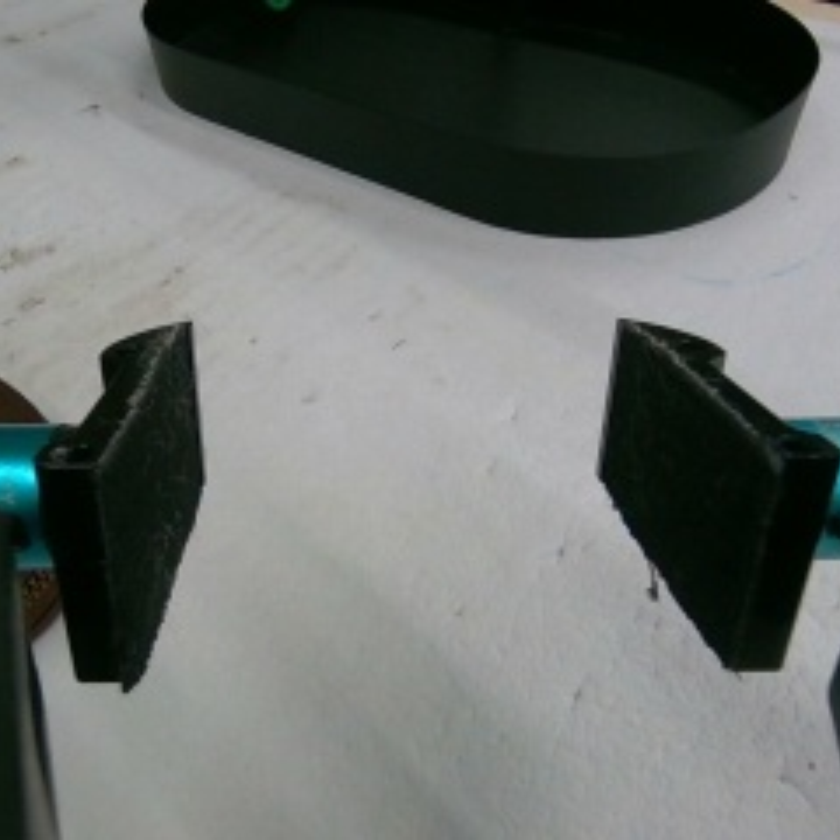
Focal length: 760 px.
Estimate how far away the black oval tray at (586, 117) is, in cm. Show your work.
Physical size ≈ 21.7 cm
Edge pixels: (215, 119), (796, 119)
Apparent size = 796 − 215 = 581 px
Distance = focal length × physical size ÷ apparent size = 760 × 21.7 ÷ 581 = 28.4 cm
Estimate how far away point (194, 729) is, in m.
0.154
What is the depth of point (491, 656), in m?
0.158
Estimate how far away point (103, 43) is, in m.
0.408
